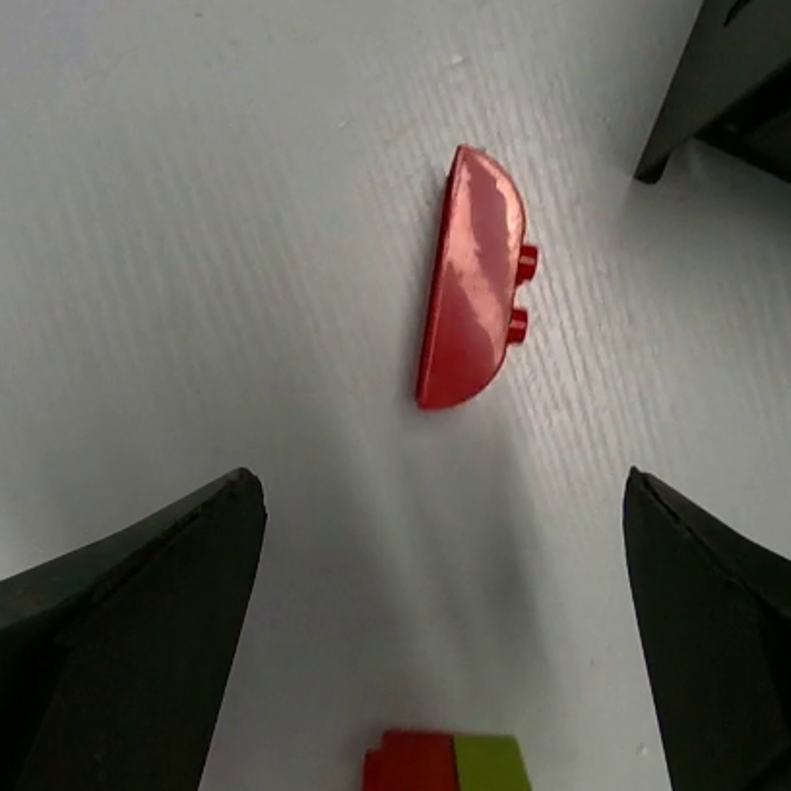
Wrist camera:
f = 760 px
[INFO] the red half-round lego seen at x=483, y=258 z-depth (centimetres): 18
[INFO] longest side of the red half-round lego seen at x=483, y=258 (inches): 2
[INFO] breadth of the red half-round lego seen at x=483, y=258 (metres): 0.02
